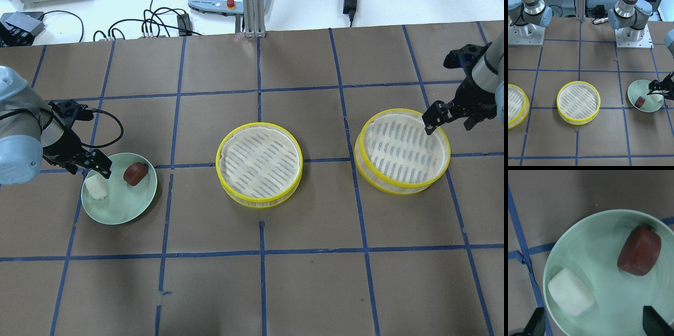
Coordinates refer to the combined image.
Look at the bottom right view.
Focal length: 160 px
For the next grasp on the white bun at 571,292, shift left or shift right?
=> left
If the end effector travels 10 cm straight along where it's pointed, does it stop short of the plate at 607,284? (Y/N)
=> N
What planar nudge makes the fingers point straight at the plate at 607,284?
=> right by 2.6 cm, up by 0.7 cm
